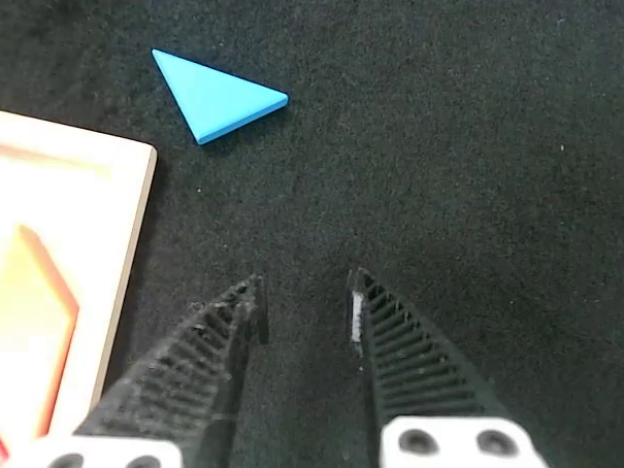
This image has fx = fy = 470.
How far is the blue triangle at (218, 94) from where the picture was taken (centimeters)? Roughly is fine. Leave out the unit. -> 16
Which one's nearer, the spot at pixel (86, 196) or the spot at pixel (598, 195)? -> spot at pixel (86, 196)
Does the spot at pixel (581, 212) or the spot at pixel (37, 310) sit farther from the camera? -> spot at pixel (581, 212)
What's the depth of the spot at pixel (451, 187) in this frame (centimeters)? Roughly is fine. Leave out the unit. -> 17
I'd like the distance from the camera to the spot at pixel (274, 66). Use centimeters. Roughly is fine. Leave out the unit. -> 17
